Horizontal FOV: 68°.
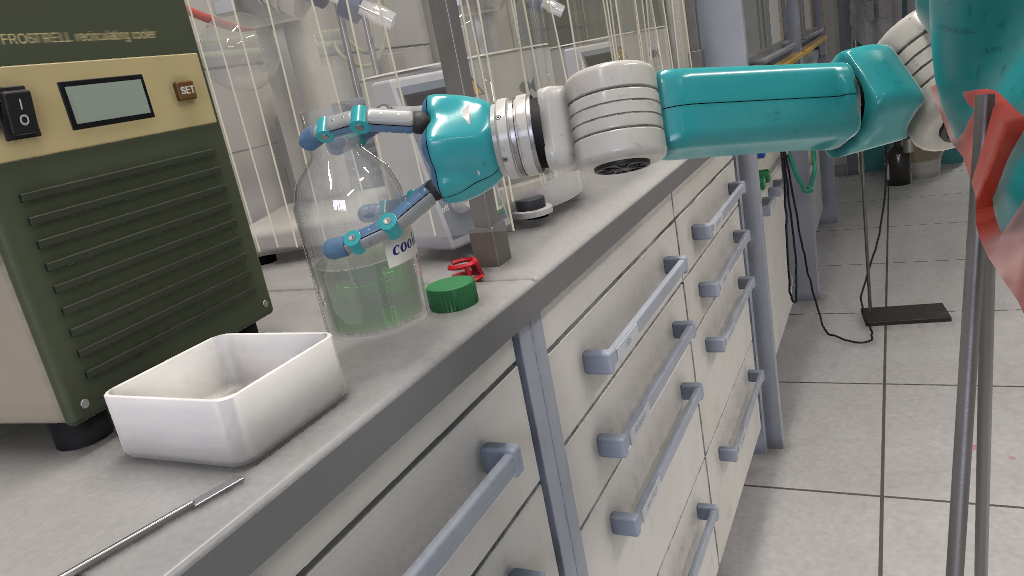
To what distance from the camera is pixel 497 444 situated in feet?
2.252

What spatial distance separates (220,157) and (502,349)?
12.34 inches

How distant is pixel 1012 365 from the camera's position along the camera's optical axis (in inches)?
87.94

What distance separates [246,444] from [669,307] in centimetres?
91.0

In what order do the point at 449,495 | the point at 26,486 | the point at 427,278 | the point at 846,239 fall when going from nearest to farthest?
the point at 26,486
the point at 449,495
the point at 427,278
the point at 846,239

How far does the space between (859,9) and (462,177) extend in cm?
493.7

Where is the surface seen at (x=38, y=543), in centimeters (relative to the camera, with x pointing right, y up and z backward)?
(-26.6, -14.4, -42.5)

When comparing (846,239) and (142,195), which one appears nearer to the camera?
(142,195)

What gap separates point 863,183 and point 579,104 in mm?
2383

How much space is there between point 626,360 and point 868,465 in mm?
1152

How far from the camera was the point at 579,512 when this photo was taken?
0.893 metres

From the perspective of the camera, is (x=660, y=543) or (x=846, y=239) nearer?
(x=660, y=543)

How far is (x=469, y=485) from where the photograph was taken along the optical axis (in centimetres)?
67.4

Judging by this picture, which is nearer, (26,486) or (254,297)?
(26,486)

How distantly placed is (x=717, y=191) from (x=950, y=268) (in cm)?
197.9

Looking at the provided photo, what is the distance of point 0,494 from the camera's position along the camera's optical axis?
0.498 metres

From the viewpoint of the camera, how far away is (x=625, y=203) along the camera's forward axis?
40.46 inches

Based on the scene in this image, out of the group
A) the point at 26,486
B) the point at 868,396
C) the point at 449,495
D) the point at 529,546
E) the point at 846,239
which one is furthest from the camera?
the point at 846,239

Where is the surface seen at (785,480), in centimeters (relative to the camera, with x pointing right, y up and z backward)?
(68.4, -48.2, -189.5)

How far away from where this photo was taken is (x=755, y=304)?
193.2 cm

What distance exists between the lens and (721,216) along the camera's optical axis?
1.479 metres

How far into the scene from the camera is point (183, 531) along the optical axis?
1.340 feet

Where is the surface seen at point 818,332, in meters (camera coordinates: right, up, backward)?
(1.100, -0.160, -2.717)
